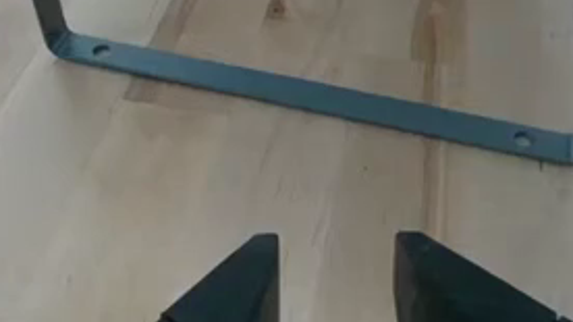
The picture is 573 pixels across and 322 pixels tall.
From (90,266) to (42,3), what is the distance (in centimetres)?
11.1

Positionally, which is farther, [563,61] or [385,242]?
[563,61]

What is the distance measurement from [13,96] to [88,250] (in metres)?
0.082

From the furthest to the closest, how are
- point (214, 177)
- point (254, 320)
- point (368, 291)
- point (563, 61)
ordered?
1. point (563, 61)
2. point (214, 177)
3. point (368, 291)
4. point (254, 320)

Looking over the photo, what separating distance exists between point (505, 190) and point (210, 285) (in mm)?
177

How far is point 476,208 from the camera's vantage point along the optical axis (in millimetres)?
232

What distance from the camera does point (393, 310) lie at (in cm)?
20.8

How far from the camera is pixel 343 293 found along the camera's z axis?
21.1 cm

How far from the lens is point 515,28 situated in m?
0.295

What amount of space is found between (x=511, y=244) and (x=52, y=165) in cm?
16.1

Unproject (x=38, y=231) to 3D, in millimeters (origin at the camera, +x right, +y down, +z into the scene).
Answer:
(-83, 23, 224)

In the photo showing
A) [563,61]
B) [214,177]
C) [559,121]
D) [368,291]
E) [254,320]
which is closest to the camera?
[254,320]

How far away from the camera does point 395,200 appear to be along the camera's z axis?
234 mm

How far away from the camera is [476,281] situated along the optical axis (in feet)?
0.284

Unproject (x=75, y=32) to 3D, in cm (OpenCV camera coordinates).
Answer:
(-9.1, -5.6, 28.8)

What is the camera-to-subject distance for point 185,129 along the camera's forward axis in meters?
0.253

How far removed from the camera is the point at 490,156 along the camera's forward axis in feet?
0.813

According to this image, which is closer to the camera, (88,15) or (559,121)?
(559,121)

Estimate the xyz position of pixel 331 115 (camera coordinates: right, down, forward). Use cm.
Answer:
(1.7, -1.8, 25.9)

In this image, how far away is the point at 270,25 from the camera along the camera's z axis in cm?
29.3

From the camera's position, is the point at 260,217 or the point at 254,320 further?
the point at 260,217

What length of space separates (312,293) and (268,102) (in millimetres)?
83

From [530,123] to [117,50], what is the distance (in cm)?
16.7
